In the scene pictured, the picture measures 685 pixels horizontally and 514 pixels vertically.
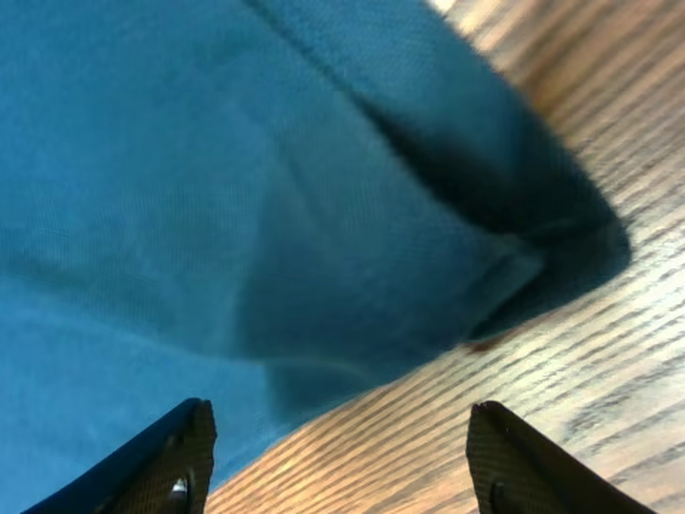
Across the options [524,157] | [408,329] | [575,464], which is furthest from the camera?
[408,329]

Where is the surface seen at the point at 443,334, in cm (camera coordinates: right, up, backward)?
(2.3, -1.8, -10.7)

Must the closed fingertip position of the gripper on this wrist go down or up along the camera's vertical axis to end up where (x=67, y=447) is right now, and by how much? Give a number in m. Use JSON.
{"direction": "down", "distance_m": 0.038}

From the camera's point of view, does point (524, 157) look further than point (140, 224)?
No

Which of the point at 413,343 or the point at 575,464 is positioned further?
the point at 413,343

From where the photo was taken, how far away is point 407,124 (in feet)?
0.29

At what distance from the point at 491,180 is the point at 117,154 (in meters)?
0.09

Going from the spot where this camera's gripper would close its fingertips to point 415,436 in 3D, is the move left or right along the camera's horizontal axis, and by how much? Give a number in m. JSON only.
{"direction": "right", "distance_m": 0.021}

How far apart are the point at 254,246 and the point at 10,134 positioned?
0.07 meters

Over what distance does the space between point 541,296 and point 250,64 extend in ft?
0.25

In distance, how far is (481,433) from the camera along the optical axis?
0.09 meters

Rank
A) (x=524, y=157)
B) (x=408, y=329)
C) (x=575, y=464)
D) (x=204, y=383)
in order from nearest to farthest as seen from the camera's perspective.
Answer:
(x=575, y=464) → (x=524, y=157) → (x=408, y=329) → (x=204, y=383)

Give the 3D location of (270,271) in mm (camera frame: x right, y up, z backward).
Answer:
(-18, -4, -113)

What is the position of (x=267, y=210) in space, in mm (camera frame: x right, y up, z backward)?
(-17, 11, -106)

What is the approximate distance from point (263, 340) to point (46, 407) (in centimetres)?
10.2

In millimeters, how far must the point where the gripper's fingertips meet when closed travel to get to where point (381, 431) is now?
38

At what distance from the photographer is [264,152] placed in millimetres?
101

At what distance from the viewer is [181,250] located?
0.12 metres

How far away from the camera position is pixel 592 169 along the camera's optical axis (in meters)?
0.09

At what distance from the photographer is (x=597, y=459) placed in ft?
0.37

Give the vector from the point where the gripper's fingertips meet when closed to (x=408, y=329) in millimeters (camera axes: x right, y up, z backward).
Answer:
(16, 18, -13)

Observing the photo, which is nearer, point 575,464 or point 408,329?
point 575,464

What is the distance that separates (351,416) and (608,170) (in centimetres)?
8.8

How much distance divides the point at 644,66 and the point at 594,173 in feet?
0.06

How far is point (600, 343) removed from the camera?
10.0 cm

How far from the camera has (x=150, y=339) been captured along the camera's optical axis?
0.441 ft

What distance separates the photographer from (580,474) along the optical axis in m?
0.06
